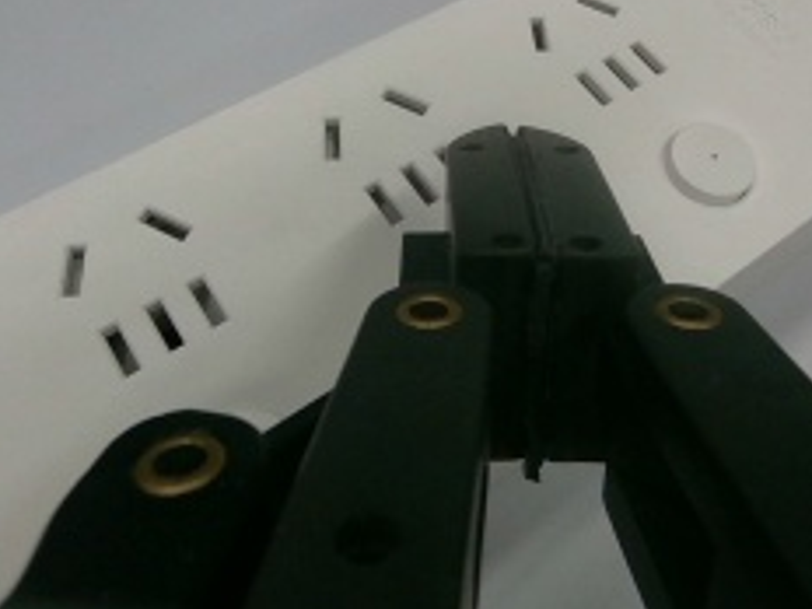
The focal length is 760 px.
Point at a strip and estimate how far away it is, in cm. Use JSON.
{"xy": [295, 246], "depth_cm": 11.0}
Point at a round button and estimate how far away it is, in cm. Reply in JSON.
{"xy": [712, 162], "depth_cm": 12.4}
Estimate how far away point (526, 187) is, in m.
0.095
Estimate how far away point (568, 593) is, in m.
0.121
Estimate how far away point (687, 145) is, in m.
0.125
